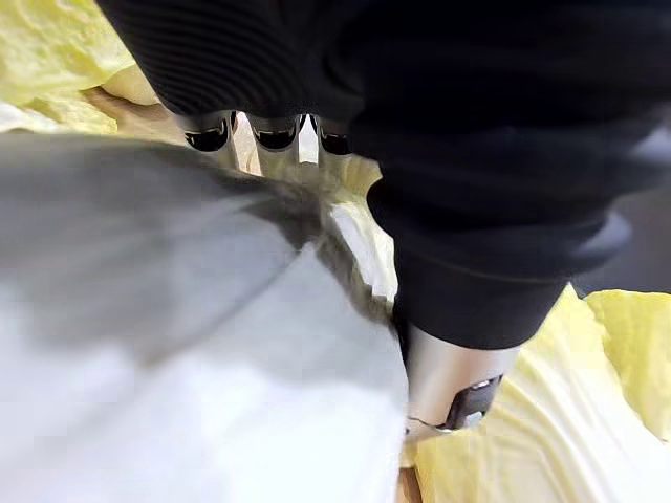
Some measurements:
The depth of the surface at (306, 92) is 7 cm.
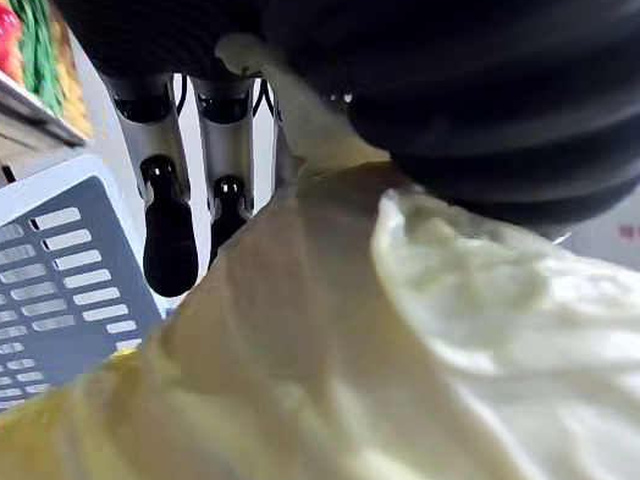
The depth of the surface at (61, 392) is 11 cm.
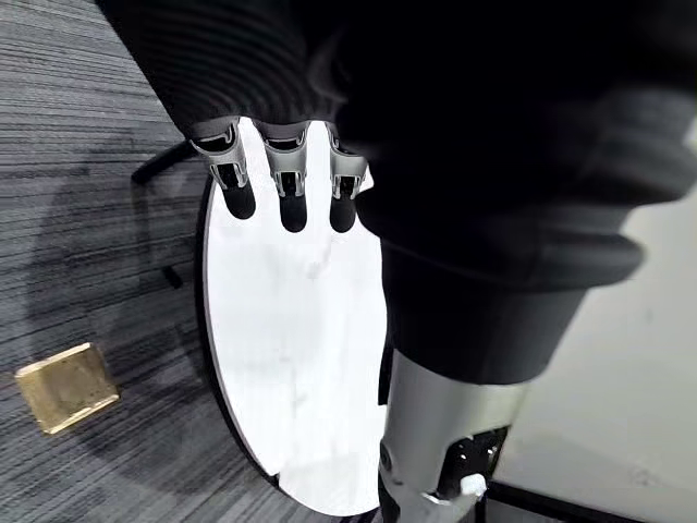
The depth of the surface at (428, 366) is 6 cm.
